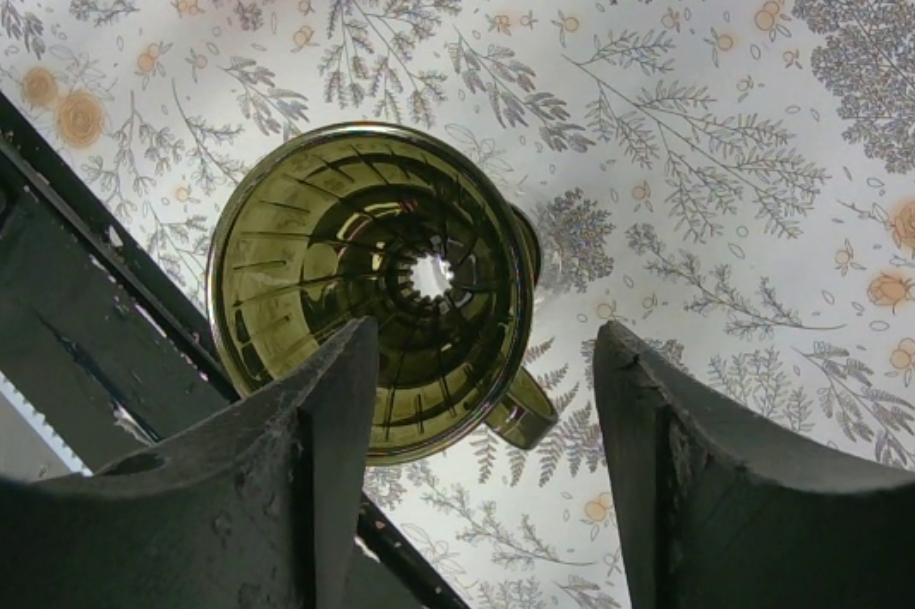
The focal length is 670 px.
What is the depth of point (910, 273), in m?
0.36
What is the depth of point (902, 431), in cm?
37.0
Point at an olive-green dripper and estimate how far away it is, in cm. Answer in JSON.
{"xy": [364, 220], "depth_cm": 25.4}
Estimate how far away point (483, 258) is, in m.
0.23
